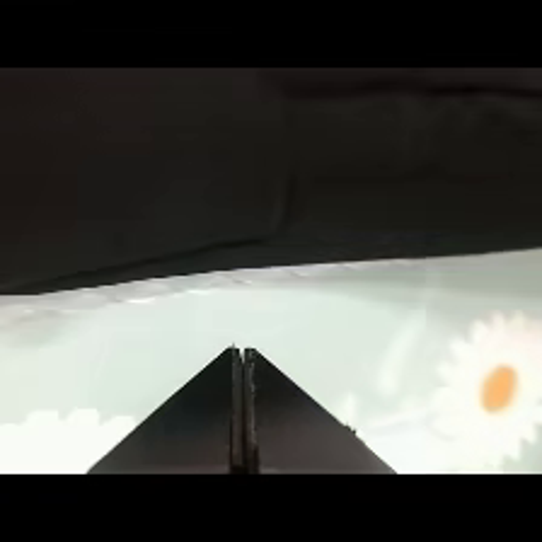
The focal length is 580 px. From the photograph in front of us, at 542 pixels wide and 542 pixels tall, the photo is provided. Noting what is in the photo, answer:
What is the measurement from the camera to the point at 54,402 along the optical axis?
0.298m

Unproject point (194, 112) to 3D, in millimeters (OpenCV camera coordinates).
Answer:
(-30, -88, 305)

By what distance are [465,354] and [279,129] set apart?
21.0cm

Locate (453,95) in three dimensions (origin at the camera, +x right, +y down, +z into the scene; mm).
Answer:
(127, -117, 366)

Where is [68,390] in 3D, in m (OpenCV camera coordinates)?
(-0.095, 0.057, 0.301)

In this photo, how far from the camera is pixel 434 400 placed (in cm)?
40.2

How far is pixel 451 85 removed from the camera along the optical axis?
365 mm

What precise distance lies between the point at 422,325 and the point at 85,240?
226 mm

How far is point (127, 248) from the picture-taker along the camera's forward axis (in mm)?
300

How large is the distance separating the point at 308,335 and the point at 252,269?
0.184ft

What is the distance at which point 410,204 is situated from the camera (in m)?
0.361

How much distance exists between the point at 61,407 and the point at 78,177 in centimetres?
11.8

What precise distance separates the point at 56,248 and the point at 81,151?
0.049 meters

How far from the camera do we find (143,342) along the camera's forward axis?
0.314 m

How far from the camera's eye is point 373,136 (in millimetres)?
346

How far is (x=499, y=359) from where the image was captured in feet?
1.388

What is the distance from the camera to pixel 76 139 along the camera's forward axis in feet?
0.936

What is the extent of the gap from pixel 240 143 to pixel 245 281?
0.077 meters
